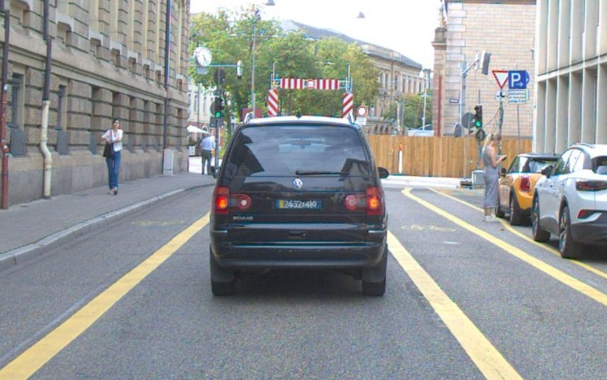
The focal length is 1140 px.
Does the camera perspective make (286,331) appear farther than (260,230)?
No

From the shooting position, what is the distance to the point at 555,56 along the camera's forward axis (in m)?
42.1

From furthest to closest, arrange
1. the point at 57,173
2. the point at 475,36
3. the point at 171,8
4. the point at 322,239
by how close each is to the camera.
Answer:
the point at 475,36, the point at 171,8, the point at 57,173, the point at 322,239

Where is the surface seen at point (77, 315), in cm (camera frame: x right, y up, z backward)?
(-198, -104, -1018)

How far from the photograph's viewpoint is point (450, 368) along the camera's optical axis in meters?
7.80

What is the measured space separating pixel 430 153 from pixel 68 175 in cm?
3358

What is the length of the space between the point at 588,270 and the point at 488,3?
50.2 metres

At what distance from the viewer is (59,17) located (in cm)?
2684

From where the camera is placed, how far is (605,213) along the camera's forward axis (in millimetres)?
15893

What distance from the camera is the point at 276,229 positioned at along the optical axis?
10.6m

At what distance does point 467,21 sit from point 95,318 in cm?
5549

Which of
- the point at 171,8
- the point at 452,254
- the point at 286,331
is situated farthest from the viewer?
the point at 171,8

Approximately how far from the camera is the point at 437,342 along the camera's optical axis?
8726 millimetres

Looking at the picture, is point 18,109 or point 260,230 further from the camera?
point 18,109

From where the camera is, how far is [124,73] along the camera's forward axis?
36.1 meters

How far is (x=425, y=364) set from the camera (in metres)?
7.84

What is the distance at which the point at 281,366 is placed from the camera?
307 inches

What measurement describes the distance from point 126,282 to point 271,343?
4.24m

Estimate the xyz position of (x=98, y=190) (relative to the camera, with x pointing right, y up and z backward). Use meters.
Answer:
(-5.39, -0.01, -30.21)

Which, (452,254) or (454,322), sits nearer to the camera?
(454,322)

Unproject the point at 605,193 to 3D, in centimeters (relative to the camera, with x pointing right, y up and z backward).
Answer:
(421, -5, -1589)

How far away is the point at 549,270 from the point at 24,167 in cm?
1251

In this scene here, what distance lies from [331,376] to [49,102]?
18.9 meters
